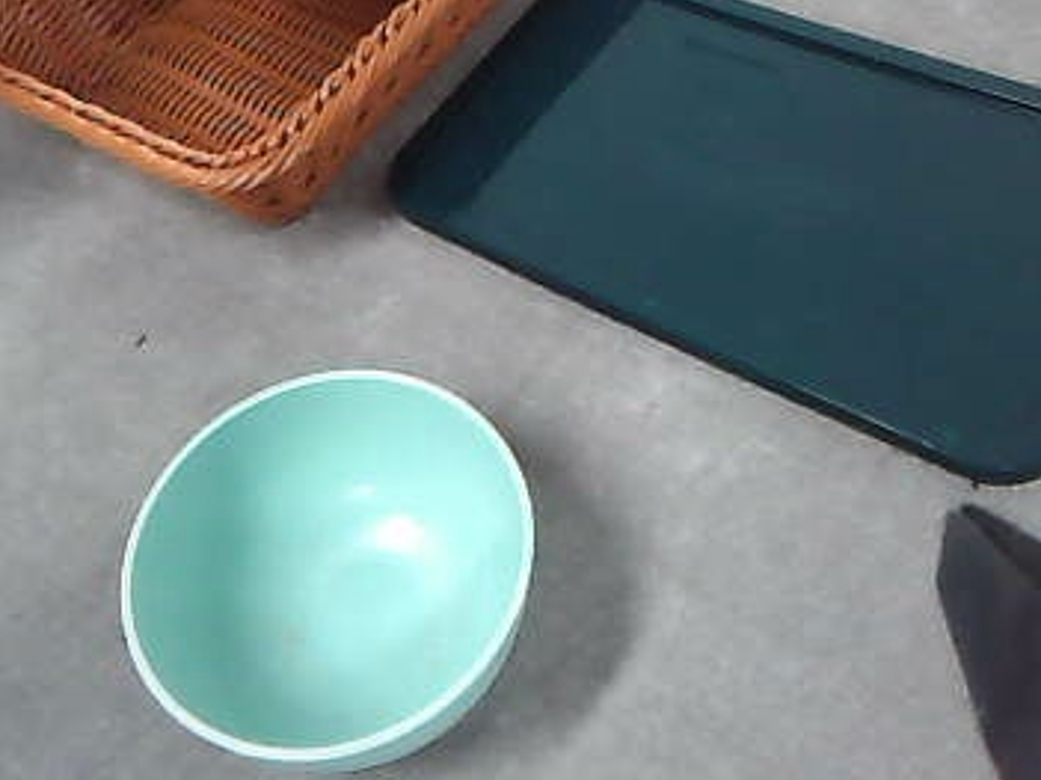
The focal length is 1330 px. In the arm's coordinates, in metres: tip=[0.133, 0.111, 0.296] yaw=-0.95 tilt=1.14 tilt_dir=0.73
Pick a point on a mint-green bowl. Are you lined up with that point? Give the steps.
Mint-green bowl: pixel (330, 564)
Spot straight below the gripper: below the picture
Error right in the picture ~ -0.098 m
Error up in the picture ~ 0.156 m
Picture right, in the arm's axes = (cos(yaw), sin(yaw)) = (cos(-0.95), sin(-0.95)) = (0.582, -0.813)
Picture up, in the arm's axes = (-sin(yaw), cos(yaw)) = (0.813, 0.582)
Move = error right * picture right + error up * picture up = -0.098 * (0.582, -0.813) + 0.156 * (0.813, 0.582) = (0.070, 0.170) m
Goal = tip + move = (0.133, 0.111) + (0.070, 0.170) = (0.203, 0.281) m
Distance to move = sqrt(0.070**2 + 0.170**2) = 0.184 m
Lined up (within 0.02 m)? 0.184 >= 0.02, so no
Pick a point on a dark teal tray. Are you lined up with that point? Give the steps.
Dark teal tray: pixel (808, 206)
Spot straight below the gripper: below the picture
Error right in the picture ~ 0.076 m
Error up in the picture ~ 0.283 m
Picture right, in the arm's axes = (cos(yaw), sin(yaw)) = (cos(-0.95), sin(-0.95)) = (0.582, -0.813)
Picture up, in the arm's axes = (-sin(yaw), cos(yaw)) = (0.813, 0.582)
Move = error right * picture right + error up * picture up = 0.076 * (0.582, -0.813) + 0.283 * (0.813, 0.582) = (0.274, 0.103) m
Goal = tip + move = (0.133, 0.111) + (0.274, 0.103) = (0.407, 0.214) m
Distance to move = sqrt(0.274**2 + 0.103**2) = 0.293 m
Lined up (within 0.02 m)? 0.293 >= 0.02, so no
